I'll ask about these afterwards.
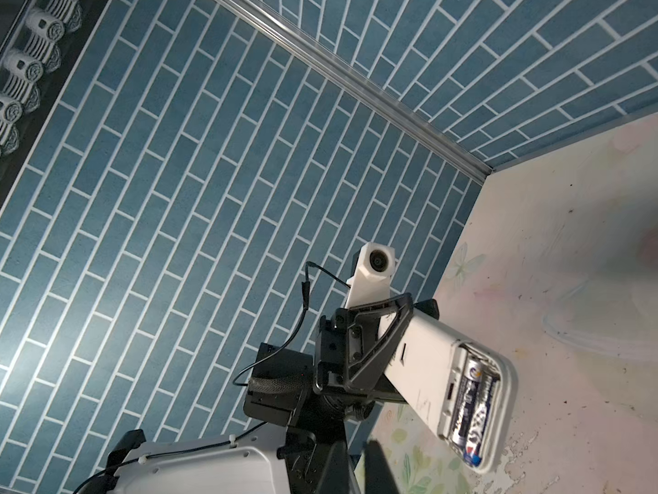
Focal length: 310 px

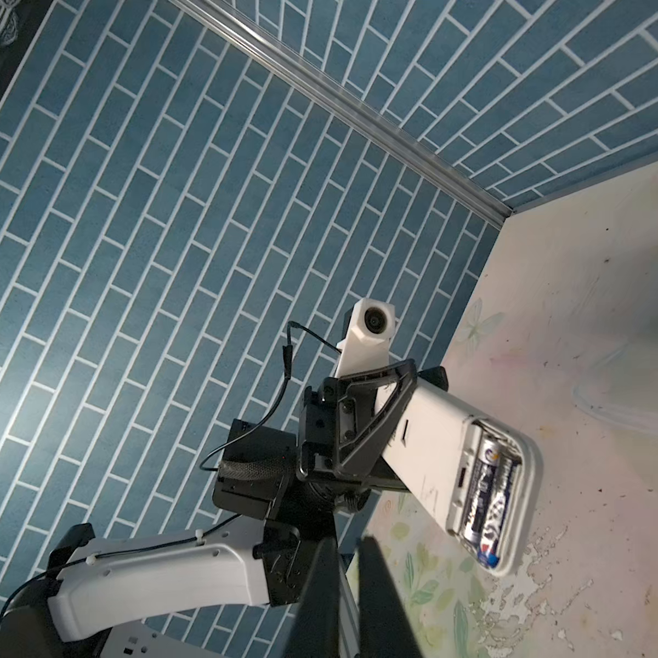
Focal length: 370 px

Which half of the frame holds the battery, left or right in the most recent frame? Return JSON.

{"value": "right"}

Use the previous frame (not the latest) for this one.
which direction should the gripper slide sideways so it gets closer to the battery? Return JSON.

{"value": "right"}

